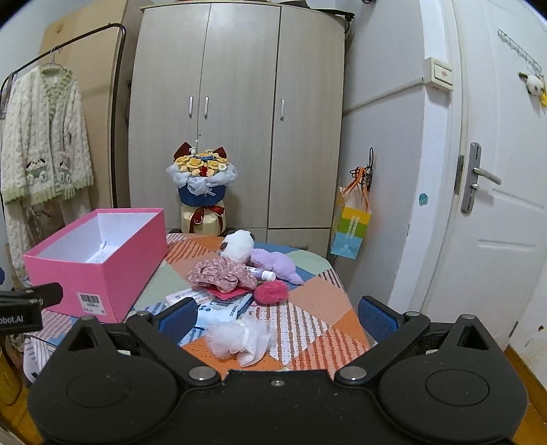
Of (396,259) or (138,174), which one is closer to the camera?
(396,259)

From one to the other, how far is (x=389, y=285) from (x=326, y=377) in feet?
2.700

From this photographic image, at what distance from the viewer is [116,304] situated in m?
0.330

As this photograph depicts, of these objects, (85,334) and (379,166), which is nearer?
(85,334)

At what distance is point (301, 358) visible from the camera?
1.068 feet

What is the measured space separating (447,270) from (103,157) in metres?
1.643

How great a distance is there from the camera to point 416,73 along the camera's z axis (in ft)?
1.834

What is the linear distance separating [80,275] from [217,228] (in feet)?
2.501

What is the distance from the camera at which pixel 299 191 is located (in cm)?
126.6

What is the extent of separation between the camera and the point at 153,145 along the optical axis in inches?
41.10

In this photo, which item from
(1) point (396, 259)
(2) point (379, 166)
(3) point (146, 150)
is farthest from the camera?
(3) point (146, 150)

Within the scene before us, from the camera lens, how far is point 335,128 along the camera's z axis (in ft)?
3.858

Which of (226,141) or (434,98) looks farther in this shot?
(226,141)

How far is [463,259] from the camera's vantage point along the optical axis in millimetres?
696

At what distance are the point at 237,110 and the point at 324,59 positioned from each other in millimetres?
523

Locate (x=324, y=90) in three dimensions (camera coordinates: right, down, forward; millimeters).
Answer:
(242, -745, 1094)

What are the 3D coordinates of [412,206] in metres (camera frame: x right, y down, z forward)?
(0.400, -0.100, 0.668)

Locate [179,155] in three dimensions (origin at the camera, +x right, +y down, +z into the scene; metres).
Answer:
(-0.396, -0.350, 0.952)

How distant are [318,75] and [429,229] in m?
0.906

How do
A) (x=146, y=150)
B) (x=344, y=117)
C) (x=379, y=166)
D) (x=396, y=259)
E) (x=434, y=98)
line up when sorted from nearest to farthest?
(x=434, y=98), (x=396, y=259), (x=379, y=166), (x=146, y=150), (x=344, y=117)

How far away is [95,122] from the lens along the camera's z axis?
100.4 centimetres

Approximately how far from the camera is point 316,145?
119.2 cm

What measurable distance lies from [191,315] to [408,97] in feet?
2.785
